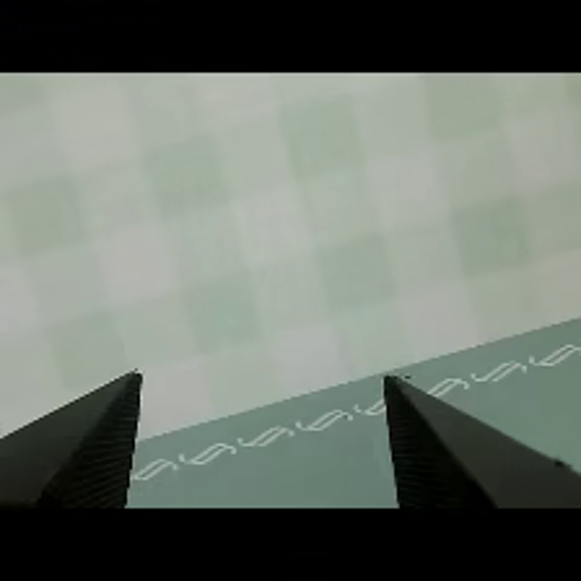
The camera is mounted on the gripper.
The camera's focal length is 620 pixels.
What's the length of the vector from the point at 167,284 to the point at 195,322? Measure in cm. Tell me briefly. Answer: Best guess: 2.6 cm.
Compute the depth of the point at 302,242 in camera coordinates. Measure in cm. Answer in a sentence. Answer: It's roughly 34.3 cm from the lens.
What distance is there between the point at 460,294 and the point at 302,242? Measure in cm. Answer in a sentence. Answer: It's about 9.3 cm.
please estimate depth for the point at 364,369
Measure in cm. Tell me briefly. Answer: Somewhere near 35.1 cm.
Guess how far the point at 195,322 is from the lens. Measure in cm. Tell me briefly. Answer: Somewhere near 34.5 cm.
